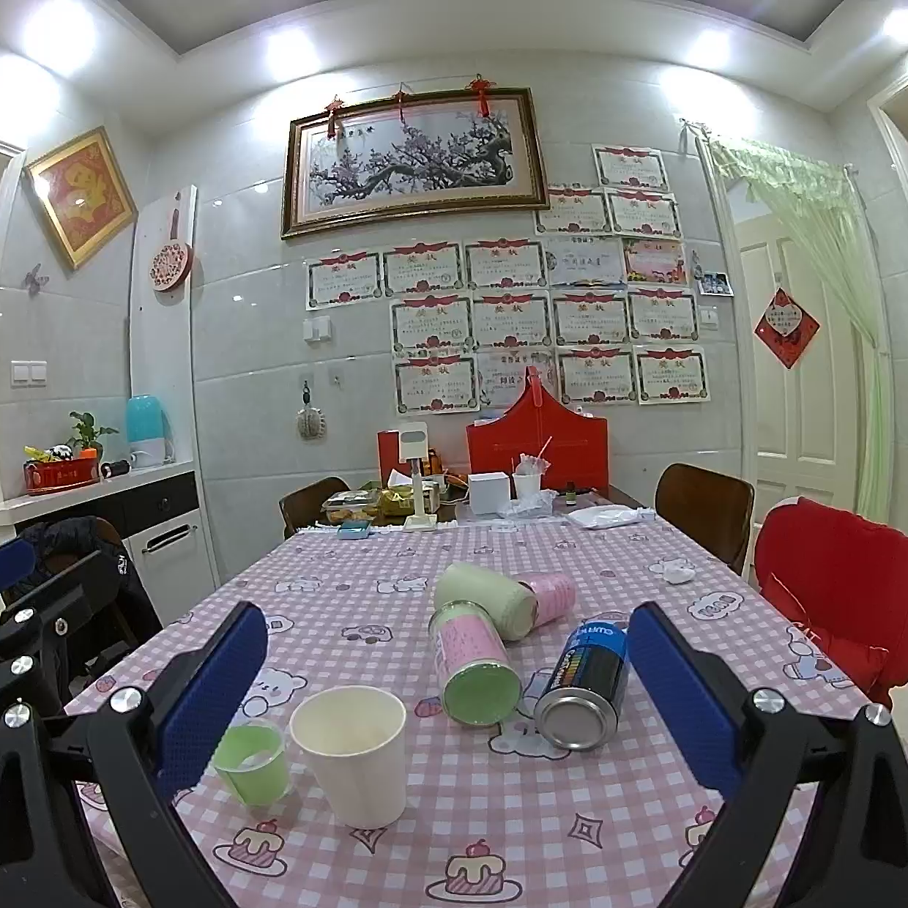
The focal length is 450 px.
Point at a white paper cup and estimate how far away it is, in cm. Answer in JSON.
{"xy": [348, 731], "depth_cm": 27.1}
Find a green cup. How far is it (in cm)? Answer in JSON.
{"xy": [242, 751], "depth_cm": 28.5}
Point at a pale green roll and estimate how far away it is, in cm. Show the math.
Position in the image: (507, 600)
Opposite edges: (439, 577), (534, 621)
Size in the image = sqrt((534 - 439)^2 + (621 - 577)^2) = 105 px
Physical size ≈ 11.9 cm
Depth = focal length * physical size / size in the image = 450 * 11.9 / 105 = 51.0 cm
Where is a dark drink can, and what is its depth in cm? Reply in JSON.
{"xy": [576, 712], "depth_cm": 28.3}
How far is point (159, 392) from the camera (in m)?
1.529
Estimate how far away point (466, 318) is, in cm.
142.3
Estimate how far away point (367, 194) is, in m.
1.369
